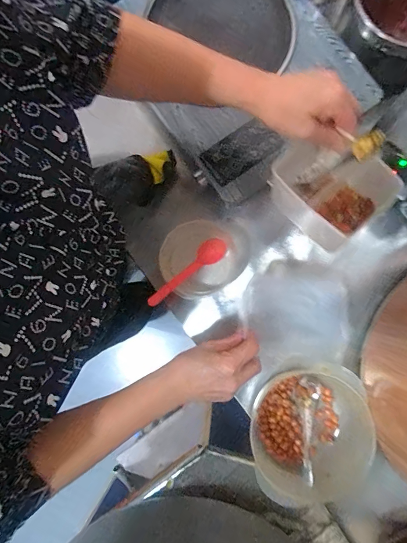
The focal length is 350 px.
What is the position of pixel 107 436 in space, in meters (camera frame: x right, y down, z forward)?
(-0.108, 0.186, 0.396)

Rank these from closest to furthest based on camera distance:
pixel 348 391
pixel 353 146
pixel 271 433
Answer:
1. pixel 353 146
2. pixel 348 391
3. pixel 271 433

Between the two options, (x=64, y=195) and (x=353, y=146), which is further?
(x=353, y=146)

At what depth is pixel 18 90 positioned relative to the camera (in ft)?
0.89

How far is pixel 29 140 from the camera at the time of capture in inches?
11.26

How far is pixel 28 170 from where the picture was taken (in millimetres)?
280

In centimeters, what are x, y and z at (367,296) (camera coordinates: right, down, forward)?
(25.5, 3.9, 54.8)

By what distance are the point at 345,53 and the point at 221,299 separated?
16.41 inches

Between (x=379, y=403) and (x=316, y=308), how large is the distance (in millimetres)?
153

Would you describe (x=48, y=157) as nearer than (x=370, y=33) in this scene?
Yes

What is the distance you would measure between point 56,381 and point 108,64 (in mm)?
319

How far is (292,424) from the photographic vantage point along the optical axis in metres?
0.52

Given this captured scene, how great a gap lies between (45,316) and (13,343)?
1.47 inches

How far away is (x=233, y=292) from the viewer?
55.4cm

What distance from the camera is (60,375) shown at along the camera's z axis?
0.31m

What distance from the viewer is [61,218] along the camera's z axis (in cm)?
31.6

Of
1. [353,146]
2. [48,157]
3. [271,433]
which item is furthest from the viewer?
[271,433]

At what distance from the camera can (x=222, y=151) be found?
20.42 inches

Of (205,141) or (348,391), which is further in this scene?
(205,141)

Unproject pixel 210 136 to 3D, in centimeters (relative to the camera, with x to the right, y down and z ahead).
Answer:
(1.1, -20.1, 52.3)

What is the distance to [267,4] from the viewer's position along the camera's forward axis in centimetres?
55.3

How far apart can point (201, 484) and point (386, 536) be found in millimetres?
295

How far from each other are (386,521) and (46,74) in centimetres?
71.9
